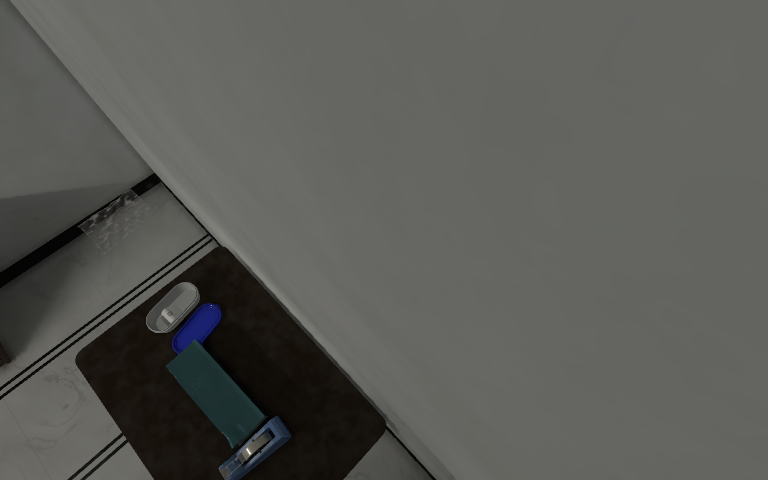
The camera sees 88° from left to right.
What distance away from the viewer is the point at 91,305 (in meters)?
2.14

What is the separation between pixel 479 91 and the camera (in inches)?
3.41

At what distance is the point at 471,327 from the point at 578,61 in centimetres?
14.0

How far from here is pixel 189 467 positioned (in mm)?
1192

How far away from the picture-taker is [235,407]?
1.21 metres

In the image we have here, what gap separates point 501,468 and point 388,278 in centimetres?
26.5

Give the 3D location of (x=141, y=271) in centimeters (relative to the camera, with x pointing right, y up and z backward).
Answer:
(-136.9, -17.8, -223.3)

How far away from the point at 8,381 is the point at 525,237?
2752 millimetres

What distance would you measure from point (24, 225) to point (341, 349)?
214.7cm

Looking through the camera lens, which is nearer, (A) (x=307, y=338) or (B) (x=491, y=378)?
(B) (x=491, y=378)

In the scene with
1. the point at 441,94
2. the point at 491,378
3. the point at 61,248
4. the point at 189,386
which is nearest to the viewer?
the point at 441,94

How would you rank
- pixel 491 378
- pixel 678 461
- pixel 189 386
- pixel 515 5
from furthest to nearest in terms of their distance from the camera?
pixel 189 386
pixel 491 378
pixel 678 461
pixel 515 5

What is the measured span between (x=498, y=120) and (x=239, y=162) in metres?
0.28

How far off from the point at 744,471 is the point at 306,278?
441 millimetres

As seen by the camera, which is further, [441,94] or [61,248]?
[61,248]

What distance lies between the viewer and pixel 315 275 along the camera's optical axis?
0.43 meters

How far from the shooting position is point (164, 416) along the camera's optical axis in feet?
4.09

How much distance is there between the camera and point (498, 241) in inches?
4.75

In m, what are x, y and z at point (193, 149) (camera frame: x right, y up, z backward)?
(-0.232, 0.110, -0.481)

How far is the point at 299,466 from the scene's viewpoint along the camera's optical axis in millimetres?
1204

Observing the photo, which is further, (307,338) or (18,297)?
(18,297)

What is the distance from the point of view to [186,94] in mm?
306

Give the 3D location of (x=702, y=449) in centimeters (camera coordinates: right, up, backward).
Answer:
(9.2, -6.0, -11.4)
